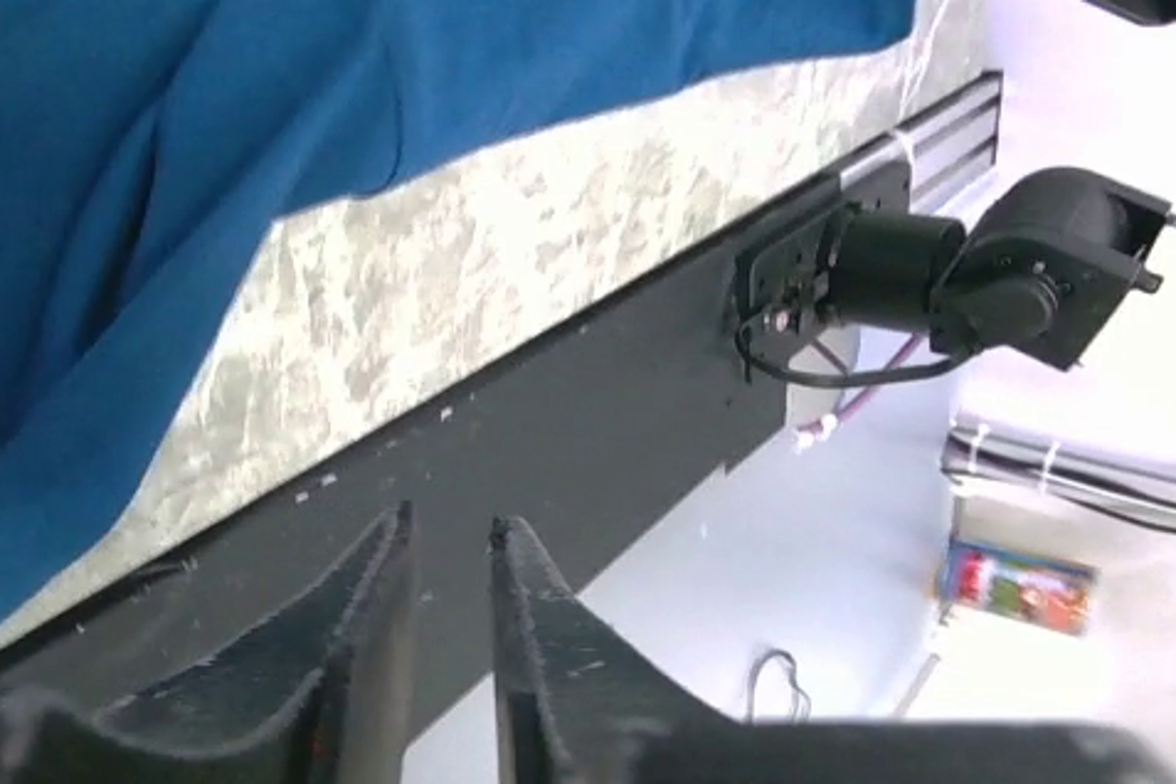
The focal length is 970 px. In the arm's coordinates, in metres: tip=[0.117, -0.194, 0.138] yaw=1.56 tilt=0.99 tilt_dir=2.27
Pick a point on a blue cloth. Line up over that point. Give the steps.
Blue cloth: at (11, 151)
Going straight down, the gripper lands at: (123, 406)
Offset right in the picture: about -0.008 m
Offset up in the picture: about 0.054 m
Picture right, in the arm's axes = (cos(yaw), sin(yaw)) = (cos(1.56), sin(1.56)) = (0.011, 1.000)
Picture up, in the arm's axes = (-sin(yaw), cos(yaw)) = (-1.000, 0.011)
Move = offset right * picture right + offset up * picture up = -0.008 * (0.011, 1.000) + 0.054 * (-1.000, 0.011) = (-0.054, -0.007) m
Target = tip + move = (0.117, -0.194) + (-0.054, -0.007) = (0.063, -0.201) m
Distance to move = sqrt((-0.054)^2 + (-0.007)^2) = 0.054 m
Lined up to begin with (within 0.02 m)? 0.054 >= 0.02, so no
